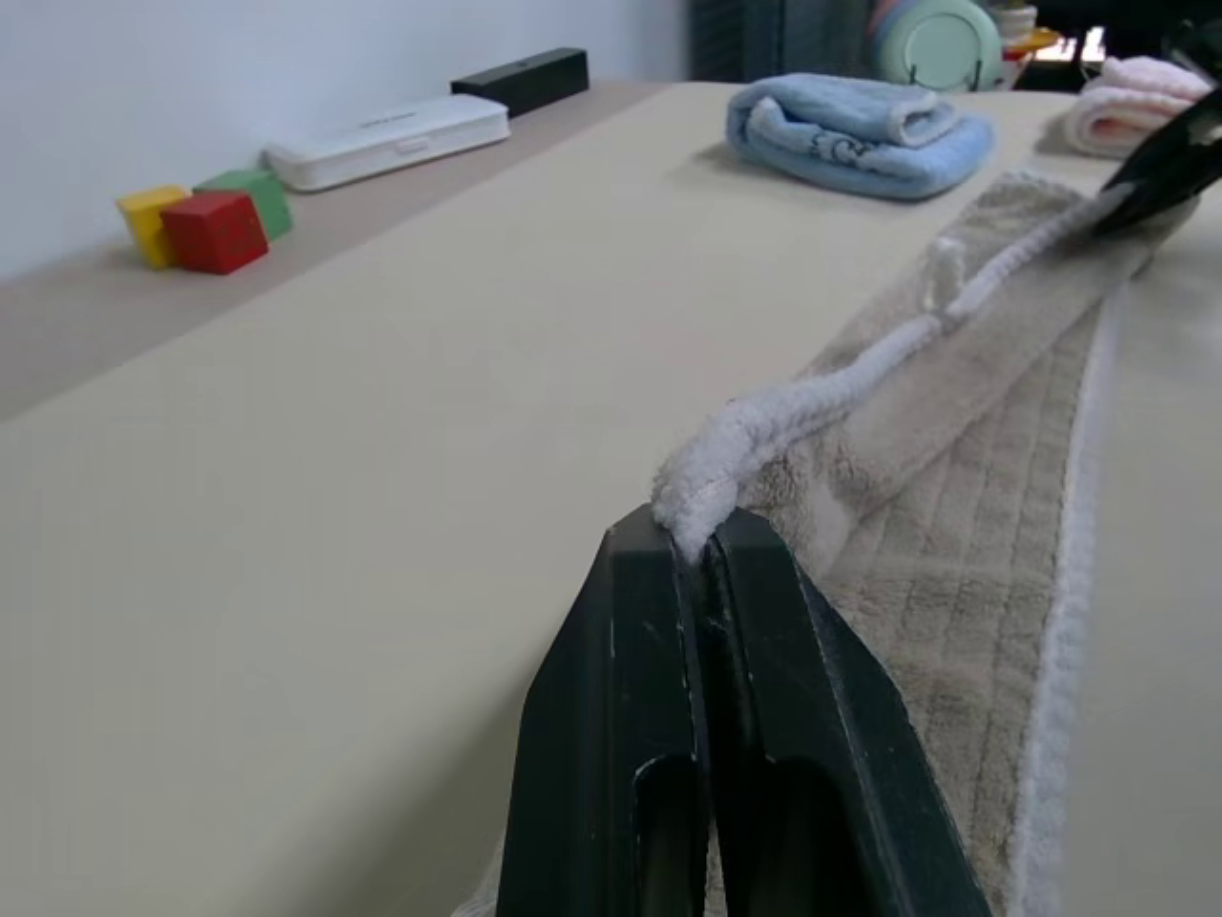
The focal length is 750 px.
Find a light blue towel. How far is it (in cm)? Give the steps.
Pixel: (867, 138)
Opposite edges: (729, 120), (988, 153)
Size in the image = sqrt((988 - 729)^2 + (153 - 120)^2) = 261 px
Real size: about 18.1 cm
Depth = focal length * real size / size in the image = 750 * 18.1 / 261 = 52.0 cm
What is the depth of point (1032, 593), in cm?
20.2
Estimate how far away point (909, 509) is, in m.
0.228
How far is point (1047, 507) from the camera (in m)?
0.230
